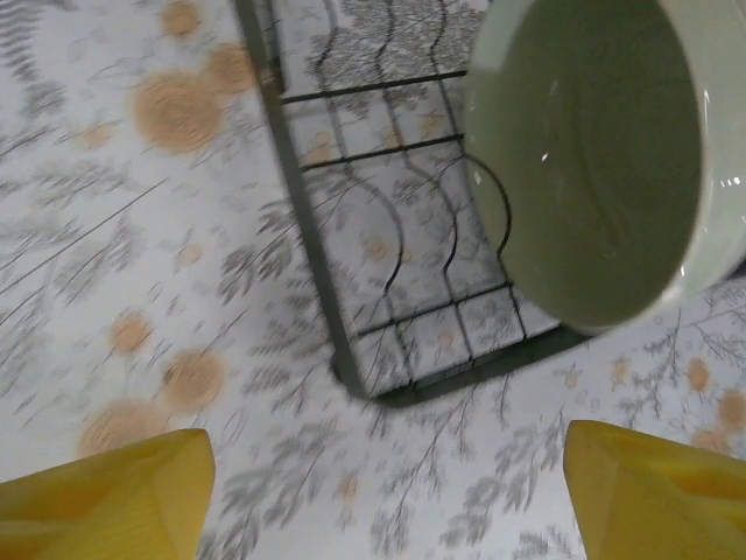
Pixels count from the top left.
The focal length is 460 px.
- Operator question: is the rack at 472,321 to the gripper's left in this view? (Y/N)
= N
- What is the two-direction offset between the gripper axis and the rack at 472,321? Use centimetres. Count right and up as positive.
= 5.5, -7.0
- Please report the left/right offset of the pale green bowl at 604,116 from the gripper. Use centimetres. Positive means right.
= 10.0
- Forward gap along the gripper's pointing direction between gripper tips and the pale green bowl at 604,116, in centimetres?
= 14.6
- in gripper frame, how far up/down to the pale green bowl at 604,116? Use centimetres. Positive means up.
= 5.0
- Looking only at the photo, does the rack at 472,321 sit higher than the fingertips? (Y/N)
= Y
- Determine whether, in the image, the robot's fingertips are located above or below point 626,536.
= above
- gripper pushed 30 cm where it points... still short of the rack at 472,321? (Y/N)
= N
